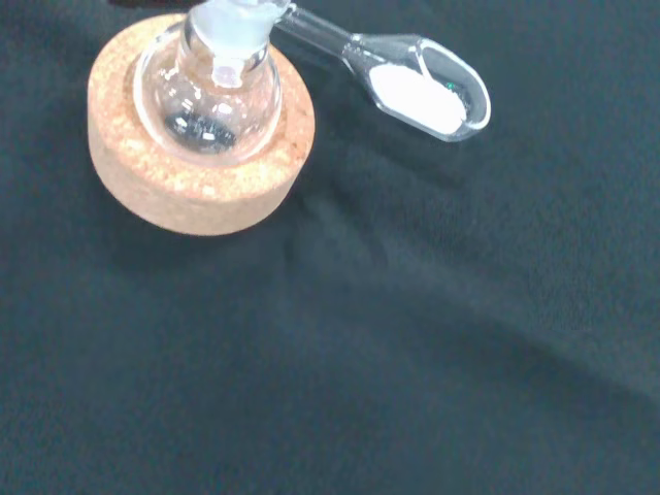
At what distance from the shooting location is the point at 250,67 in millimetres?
201

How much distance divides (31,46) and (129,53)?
5.1 cm

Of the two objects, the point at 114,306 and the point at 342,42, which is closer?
the point at 114,306

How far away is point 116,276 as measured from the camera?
0.218 meters

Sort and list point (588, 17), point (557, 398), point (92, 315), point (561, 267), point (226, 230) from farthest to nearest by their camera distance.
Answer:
point (588, 17)
point (561, 267)
point (557, 398)
point (226, 230)
point (92, 315)

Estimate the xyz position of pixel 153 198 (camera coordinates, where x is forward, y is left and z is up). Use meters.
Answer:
(0.214, 0.061, 0.017)

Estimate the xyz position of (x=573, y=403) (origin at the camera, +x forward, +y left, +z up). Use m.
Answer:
(0.261, -0.099, -0.064)

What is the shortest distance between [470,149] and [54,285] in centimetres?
19.1

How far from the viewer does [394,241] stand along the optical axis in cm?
26.4

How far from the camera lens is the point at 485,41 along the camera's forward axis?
335 mm

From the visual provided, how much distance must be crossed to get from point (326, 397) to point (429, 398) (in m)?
0.042

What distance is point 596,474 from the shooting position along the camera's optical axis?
0.825ft

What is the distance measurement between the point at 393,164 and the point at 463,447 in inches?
4.80

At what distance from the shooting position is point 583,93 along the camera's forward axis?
1.133 ft

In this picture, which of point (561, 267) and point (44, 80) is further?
point (561, 267)

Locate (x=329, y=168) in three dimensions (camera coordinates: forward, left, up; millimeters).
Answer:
(268, 1, 34)

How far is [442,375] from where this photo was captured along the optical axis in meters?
0.246

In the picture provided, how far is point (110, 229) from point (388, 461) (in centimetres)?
12.8

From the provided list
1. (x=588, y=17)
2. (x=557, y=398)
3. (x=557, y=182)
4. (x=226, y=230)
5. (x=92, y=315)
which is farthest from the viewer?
(x=588, y=17)

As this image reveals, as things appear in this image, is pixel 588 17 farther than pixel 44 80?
Yes

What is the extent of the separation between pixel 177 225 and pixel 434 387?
114 millimetres

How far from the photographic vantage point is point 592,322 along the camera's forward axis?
0.926 feet

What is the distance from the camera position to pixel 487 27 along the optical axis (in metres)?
0.341
